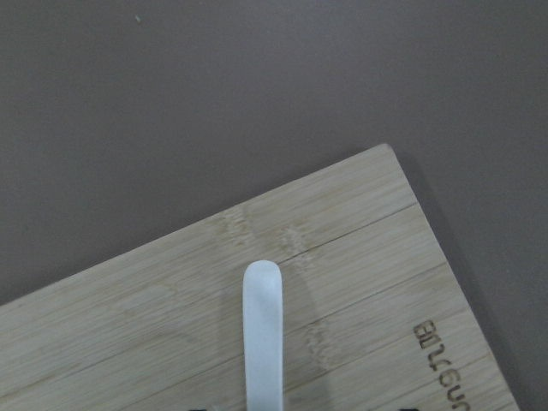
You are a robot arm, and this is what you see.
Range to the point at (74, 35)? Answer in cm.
22.0 cm
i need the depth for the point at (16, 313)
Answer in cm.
18.2 cm
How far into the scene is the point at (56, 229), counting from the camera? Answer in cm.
20.2 cm
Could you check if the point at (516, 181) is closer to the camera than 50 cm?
yes
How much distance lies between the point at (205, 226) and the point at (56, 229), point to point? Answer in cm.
7.8 cm
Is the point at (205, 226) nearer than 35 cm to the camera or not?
yes
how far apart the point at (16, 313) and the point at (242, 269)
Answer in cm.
10.5 cm
